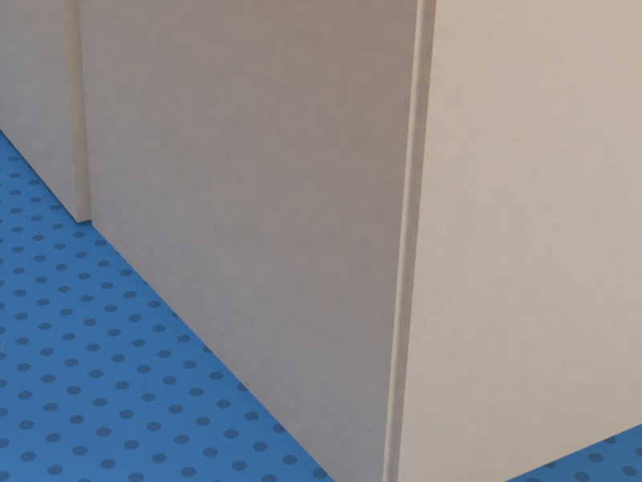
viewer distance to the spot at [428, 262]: 21 inches.
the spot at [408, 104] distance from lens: 19 inches.
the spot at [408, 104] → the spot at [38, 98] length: 16 inches.
